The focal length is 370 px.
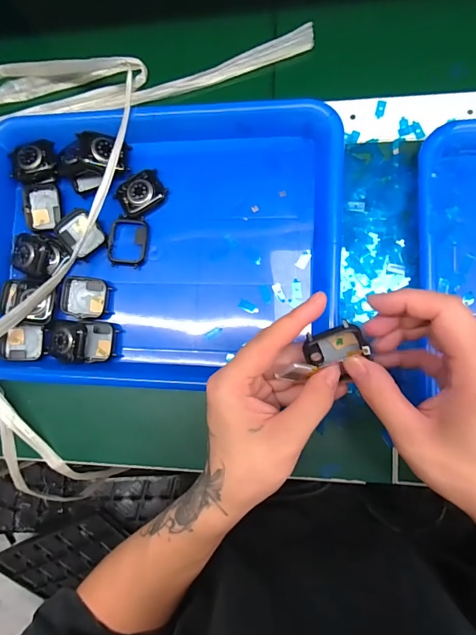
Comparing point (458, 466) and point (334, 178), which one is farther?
point (334, 178)

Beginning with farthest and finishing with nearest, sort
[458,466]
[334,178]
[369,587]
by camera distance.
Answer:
[334,178] > [369,587] > [458,466]

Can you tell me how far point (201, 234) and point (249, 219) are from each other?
0.151 ft

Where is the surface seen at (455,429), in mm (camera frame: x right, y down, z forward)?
(118, 61, 205)

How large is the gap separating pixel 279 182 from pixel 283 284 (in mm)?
94

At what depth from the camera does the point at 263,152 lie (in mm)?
344

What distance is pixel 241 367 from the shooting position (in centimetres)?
22.5

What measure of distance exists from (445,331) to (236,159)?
9.28 inches

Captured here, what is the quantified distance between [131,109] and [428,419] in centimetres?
33.8

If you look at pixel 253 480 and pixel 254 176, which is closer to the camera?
pixel 253 480

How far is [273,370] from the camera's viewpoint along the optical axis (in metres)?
0.247

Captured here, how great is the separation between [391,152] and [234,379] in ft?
0.851

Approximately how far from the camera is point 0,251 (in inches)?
13.81

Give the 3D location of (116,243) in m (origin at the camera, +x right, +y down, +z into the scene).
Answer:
(-0.115, -0.070, 0.347)

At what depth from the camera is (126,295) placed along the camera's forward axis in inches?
13.72

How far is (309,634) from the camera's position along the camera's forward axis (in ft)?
0.781

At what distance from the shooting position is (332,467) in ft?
1.056

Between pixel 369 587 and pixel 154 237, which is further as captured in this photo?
pixel 154 237

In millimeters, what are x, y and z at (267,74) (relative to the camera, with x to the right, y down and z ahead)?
(28, -232, 361)

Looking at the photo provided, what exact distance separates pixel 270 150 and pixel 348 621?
1.212ft

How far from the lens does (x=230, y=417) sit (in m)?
0.227

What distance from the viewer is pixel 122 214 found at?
1.143ft

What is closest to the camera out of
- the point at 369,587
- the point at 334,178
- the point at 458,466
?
the point at 458,466
